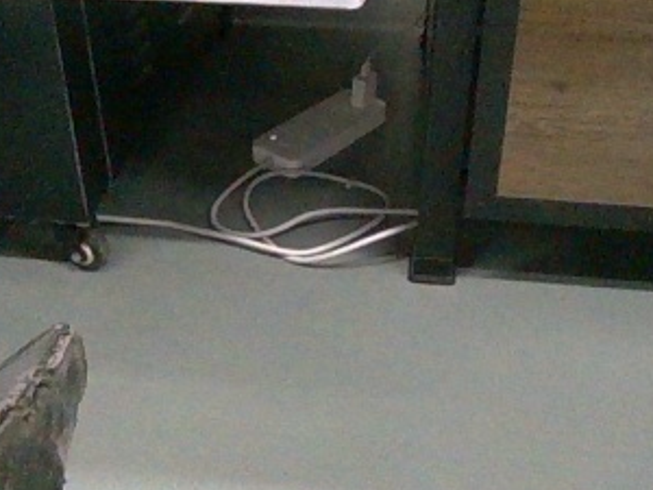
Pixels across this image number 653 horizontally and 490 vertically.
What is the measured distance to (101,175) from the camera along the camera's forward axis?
1.057 metres

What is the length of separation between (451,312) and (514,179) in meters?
0.163

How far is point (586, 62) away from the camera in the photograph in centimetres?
83.6

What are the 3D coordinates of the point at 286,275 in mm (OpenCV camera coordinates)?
(-46, 34, 1016)

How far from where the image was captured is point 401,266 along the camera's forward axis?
3.369 feet

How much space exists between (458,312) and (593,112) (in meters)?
0.263

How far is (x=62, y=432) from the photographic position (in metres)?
0.094

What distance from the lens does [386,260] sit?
1.037 meters

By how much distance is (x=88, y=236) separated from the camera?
1.023m

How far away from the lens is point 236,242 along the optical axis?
1.041 meters

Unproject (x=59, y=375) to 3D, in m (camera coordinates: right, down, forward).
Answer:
(-0.028, 0.014, 0.093)

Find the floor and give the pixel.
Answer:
(310, 473)

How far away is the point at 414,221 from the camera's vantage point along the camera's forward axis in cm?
107.0
